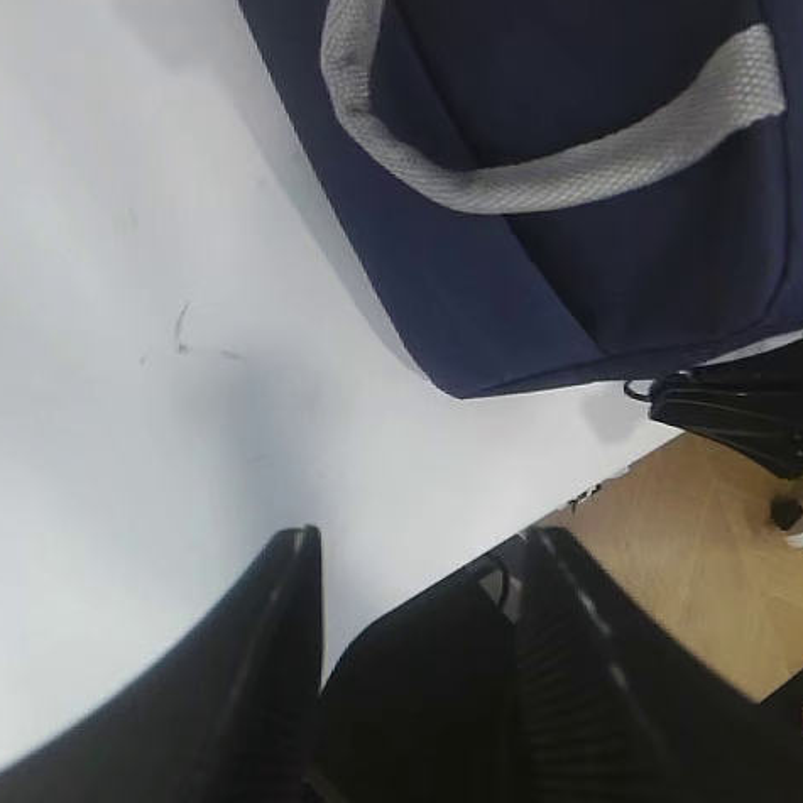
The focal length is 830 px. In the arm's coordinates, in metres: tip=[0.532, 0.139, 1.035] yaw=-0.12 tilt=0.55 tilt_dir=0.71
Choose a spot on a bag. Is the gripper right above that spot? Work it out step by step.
Bag: pixel (612, 210)
Where the gripper would land: (194, 458)
Offset right in the image ≈ 0.099 m
Offset up in the image ≈ 0.081 m
Image right, in the arm's axes = (cos(yaw), sin(yaw)) = (cos(-0.12), sin(-0.12)) = (0.993, -0.120)
Image up, in the arm's axes = (-sin(yaw), cos(yaw)) = (0.120, 0.993)
Move = offset right · image right + offset up · image up = 0.099 · (0.993, -0.120) + 0.081 · (0.120, 0.993) = (0.108, 0.069) m
Target = tip + move = (0.532, 0.139) + (0.108, 0.069) = (0.640, 0.208) m
Length of the move = √(0.108² + 0.069²) = 0.128 m
Lined up (within 0.02 m)? 0.128 ≥ 0.02, so no
